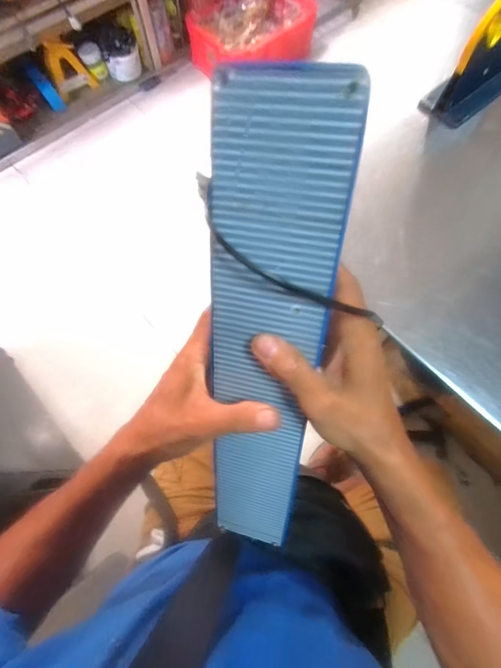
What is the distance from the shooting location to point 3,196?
1432mm

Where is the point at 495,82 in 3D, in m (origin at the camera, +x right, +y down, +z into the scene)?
(0.380, -0.388, 0.526)

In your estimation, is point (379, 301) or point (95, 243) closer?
point (379, 301)

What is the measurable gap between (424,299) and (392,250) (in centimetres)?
7.7

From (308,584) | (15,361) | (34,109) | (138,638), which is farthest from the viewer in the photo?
(34,109)

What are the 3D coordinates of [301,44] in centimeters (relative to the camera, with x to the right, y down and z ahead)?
(23.1, -130.7, 153.8)

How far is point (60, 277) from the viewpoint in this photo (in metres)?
1.698

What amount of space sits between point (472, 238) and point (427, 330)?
0.490ft

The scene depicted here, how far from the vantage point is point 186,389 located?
270mm

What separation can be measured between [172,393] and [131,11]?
1.725 metres

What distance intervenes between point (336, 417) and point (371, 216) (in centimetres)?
34.7

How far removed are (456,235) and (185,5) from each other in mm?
1629

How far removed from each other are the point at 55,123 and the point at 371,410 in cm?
174.1

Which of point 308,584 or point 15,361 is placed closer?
point 308,584

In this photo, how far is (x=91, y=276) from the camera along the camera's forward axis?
1.750m

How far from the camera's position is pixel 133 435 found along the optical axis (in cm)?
26.3

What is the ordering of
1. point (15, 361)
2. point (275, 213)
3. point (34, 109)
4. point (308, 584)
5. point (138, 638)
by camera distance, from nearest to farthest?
point (275, 213) → point (138, 638) → point (308, 584) → point (15, 361) → point (34, 109)

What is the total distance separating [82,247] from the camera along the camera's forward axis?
1678mm

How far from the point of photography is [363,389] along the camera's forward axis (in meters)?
0.222

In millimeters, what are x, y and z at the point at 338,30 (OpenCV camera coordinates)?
(420, -1445, 1619)

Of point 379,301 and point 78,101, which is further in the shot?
point 78,101

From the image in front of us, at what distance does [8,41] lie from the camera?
1.081 meters

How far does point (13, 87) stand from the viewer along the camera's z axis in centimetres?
126.7
